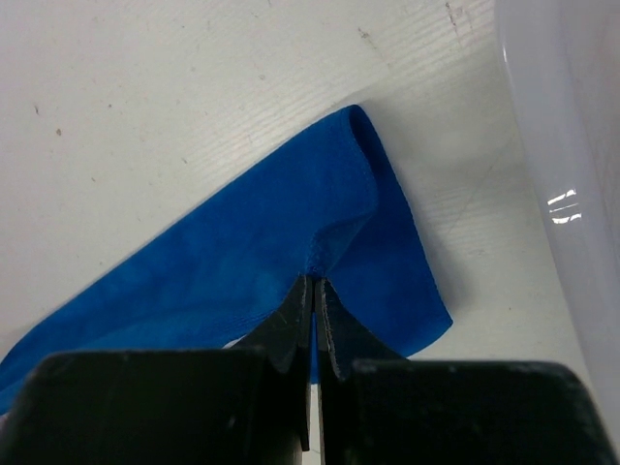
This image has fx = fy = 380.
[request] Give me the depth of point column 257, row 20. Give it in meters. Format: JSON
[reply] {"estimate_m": 0.21}
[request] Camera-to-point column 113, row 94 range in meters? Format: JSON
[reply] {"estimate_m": 0.28}
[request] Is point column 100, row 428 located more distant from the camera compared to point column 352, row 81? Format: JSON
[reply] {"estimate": false}
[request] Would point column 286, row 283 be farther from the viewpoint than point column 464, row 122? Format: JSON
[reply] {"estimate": true}
